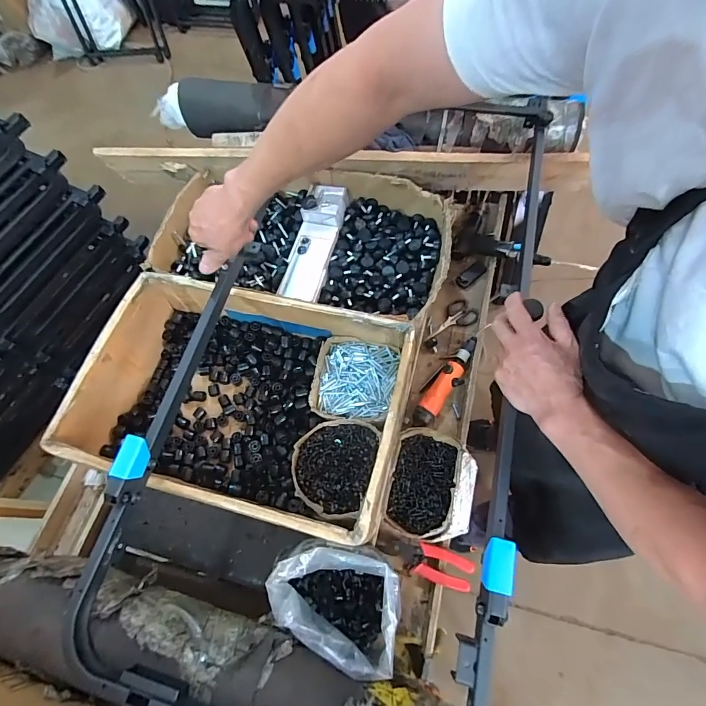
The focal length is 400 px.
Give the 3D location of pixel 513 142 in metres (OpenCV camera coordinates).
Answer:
(0.328, -0.431, 0.811)

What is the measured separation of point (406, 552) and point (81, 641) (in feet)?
1.524

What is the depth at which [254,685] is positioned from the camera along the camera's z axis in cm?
46.6

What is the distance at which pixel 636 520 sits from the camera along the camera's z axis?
0.373m

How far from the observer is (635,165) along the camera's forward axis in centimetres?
26.0

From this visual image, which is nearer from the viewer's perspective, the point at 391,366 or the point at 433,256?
the point at 391,366

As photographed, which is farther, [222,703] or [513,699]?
[513,699]

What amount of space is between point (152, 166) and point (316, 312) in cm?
59.5

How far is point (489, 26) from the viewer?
10.99 inches

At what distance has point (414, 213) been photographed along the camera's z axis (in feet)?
2.886

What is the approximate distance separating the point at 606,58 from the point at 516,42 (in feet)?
0.242

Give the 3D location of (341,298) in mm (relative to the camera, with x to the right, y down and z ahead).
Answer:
(-23, -111, 806)

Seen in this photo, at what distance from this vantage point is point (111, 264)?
154.6 centimetres

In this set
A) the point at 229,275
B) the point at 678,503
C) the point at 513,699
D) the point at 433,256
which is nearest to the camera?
the point at 678,503

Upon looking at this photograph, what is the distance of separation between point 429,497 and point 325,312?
0.363 meters

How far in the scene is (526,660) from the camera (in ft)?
3.709

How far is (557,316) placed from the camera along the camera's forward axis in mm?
519

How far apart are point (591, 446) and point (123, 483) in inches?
22.19

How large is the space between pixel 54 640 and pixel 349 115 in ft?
2.317

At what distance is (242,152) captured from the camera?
85.8 centimetres

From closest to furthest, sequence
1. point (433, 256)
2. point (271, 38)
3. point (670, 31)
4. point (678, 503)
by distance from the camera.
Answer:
1. point (670, 31)
2. point (678, 503)
3. point (433, 256)
4. point (271, 38)

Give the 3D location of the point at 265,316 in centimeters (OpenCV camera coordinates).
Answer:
(-17.0, -7.1, 77.0)

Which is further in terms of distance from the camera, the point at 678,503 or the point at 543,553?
the point at 543,553
